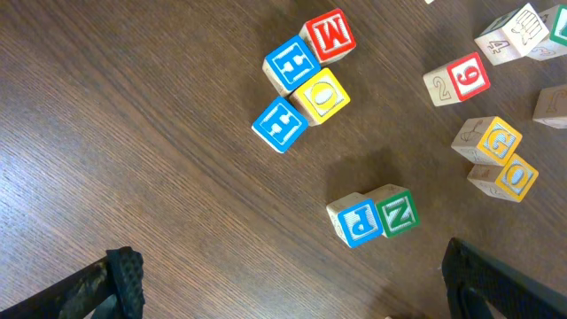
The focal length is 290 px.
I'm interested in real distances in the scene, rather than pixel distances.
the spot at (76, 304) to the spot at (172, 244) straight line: 0.175 meters.
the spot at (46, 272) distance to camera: 0.218 meters.
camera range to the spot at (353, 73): 0.241 meters.
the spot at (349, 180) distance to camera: 0.245 meters.
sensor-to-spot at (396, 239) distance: 0.254 meters.
